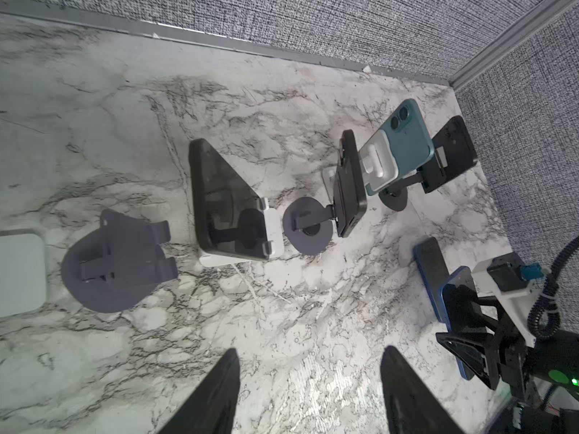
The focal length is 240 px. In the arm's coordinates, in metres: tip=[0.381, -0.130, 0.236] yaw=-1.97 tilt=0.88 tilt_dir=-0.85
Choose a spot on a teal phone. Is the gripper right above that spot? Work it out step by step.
Teal phone: at (404, 127)
Going straight down, the gripper lands at: (215, 324)
Gap right in the picture ≈ 0.167 m
Gap up in the picture ≈ 0.207 m
Picture right, in the arm's axes = (cos(yaw), sin(yaw)) = (cos(-1.97), sin(-1.97)) = (-0.389, -0.921)
Picture up, in the arm's axes = (-sin(yaw), cos(yaw)) = (0.921, -0.389)
Move = gap right × picture right + gap up × picture up = 0.167 × (-0.389, -0.921) + 0.207 × (0.921, -0.389) = (0.126, -0.234) m
Target = tip + move = (0.381, -0.130) + (0.126, -0.234) = (0.507, -0.364) m
Distance to move = √(0.126² + (-0.234)²) = 0.266 m
Lined up (within 0.02 m)? 0.266 ≥ 0.02, so no
